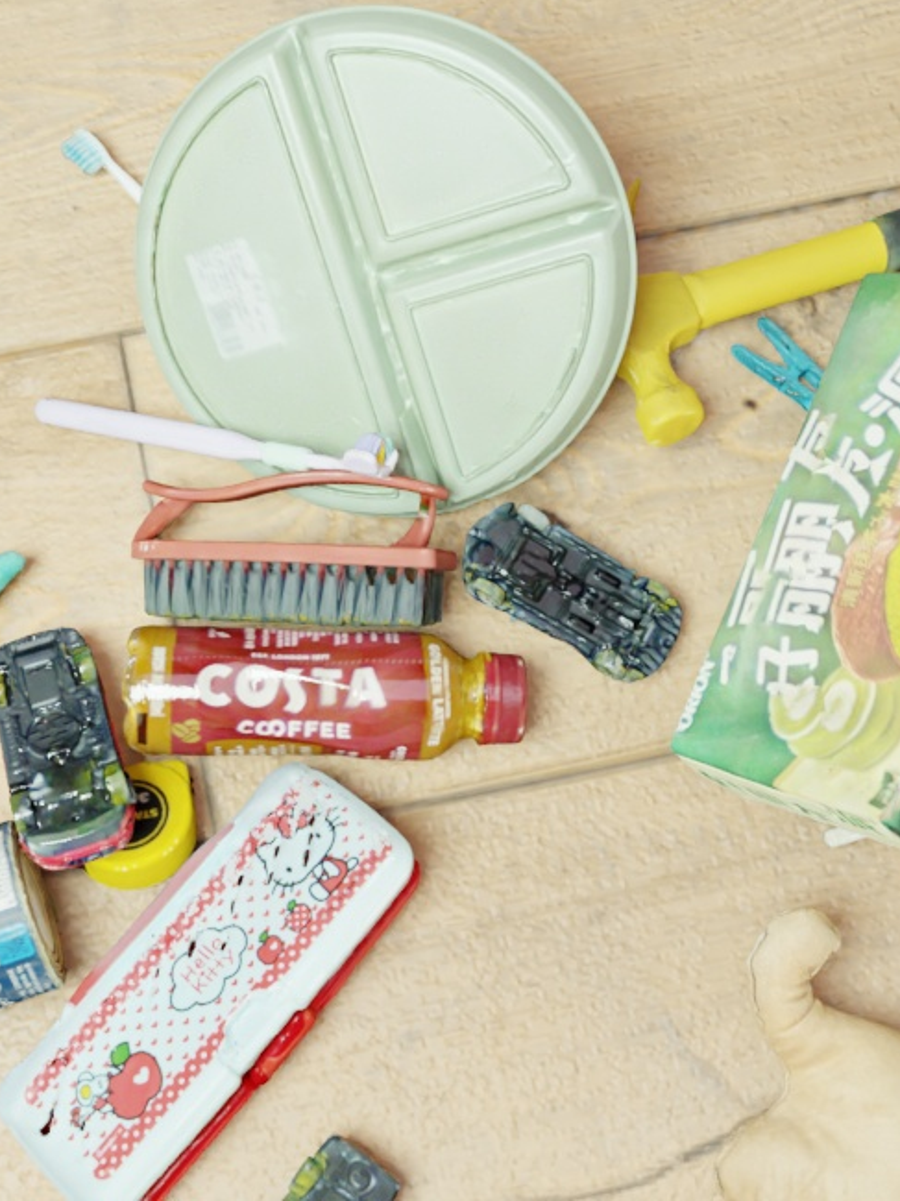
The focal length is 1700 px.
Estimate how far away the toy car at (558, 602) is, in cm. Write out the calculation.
Opposite edges: (468, 531), (671, 649)
Physical span across the view ≈ 10.7 cm
Apparent span = √((671 − 468)² + (649 − 531)²) = 235 px
Depth = focal length × physical span / apparent span = 1700 × 10.7 / 235 = 77.4 cm
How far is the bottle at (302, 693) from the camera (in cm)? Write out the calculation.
Opposite edges: (124, 688), (528, 698)
Physical span across the view ≈ 17.9 cm
Apparent span = √((528 − 124)² + (698 − 688)²) = 404 px
Depth = focal length × physical span / apparent span = 1700 × 17.9 / 404 = 75.3 cm
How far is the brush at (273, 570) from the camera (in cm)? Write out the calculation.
Opposite edges: (131, 553), (454, 553)
Physical span across the view ≈ 14.4 cm
Apparent span = 454 − 131 = 323 px
Depth = focal length × physical span / apparent span = 1700 × 14.4 / 323 = 75.8 cm
